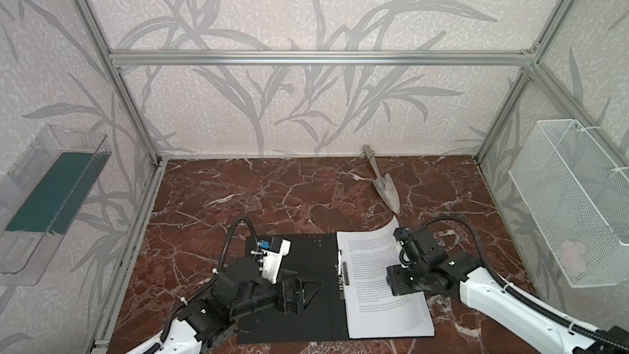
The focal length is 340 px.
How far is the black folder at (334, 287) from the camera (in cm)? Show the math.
Endpoints: (333, 233), (336, 341)
Actual size ≈ 30.2 cm
Size in the image = sqrt((336 - 333)^2 + (341 - 233)^2) = 108 px
Depth = focal length * actual size / size in the image = 340 * 30.2 / 108 = 95.1 cm
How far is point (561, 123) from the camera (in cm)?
81.6
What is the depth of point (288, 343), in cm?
83.7
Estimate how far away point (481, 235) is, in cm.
103.5
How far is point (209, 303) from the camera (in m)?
0.635
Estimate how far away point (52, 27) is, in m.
0.775
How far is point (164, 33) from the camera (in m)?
0.927
